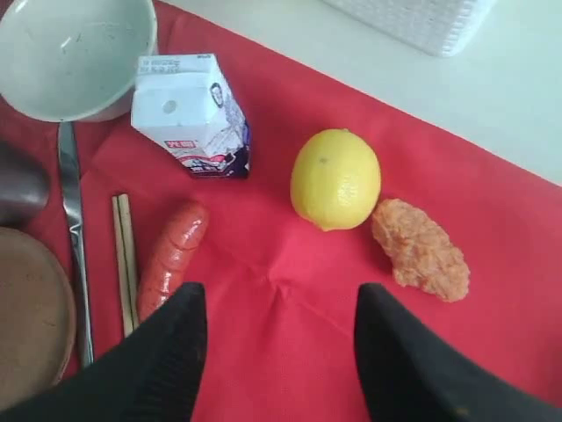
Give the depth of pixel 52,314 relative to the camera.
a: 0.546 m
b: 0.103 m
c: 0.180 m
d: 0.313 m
d
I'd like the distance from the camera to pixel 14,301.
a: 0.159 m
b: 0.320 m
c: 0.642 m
b
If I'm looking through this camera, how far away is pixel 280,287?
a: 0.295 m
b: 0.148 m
a
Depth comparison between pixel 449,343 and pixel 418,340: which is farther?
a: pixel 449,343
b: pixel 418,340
a
